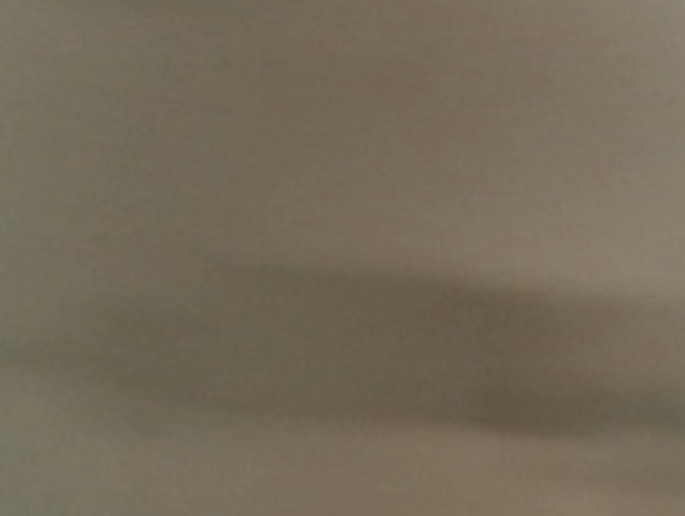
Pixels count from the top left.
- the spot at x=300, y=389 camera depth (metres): 0.228
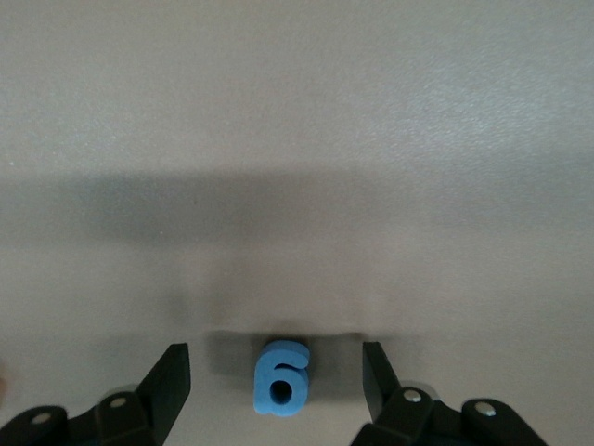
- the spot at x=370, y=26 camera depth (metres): 0.139
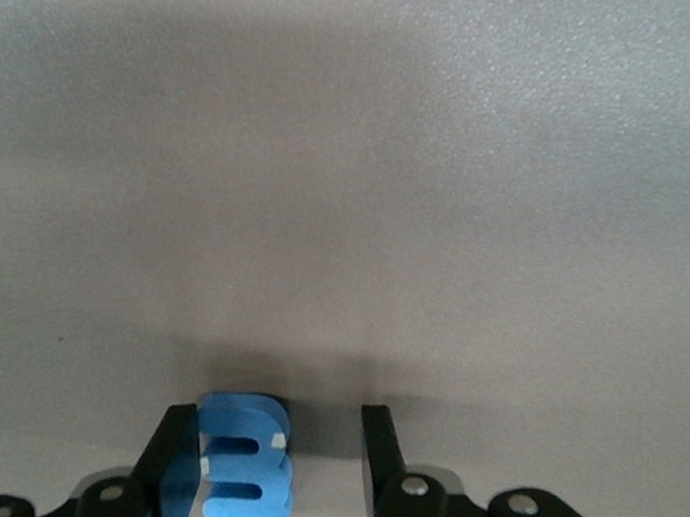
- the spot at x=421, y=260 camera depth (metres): 0.153
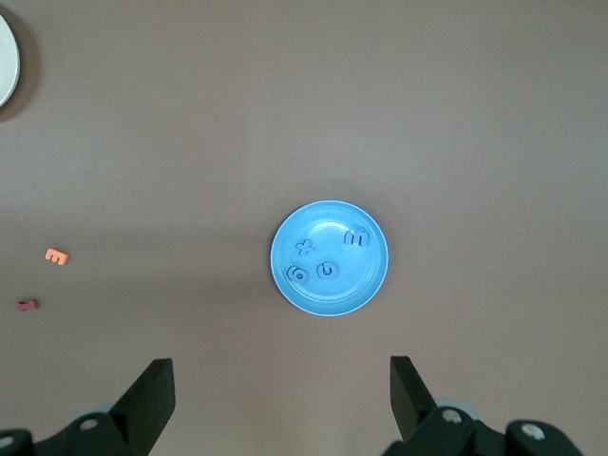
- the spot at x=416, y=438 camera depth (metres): 0.095
